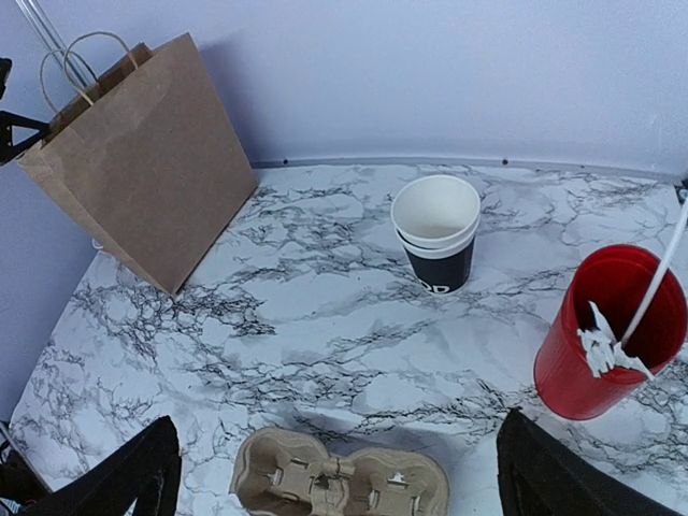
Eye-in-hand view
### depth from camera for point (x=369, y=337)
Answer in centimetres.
approx. 43 cm

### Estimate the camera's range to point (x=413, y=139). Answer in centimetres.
approx. 59 cm

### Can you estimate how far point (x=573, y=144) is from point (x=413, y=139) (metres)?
approx. 0.26 m

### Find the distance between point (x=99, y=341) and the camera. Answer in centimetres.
approx. 56 cm

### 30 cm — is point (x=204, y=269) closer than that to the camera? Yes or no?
no

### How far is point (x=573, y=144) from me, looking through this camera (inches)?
approx. 19 in

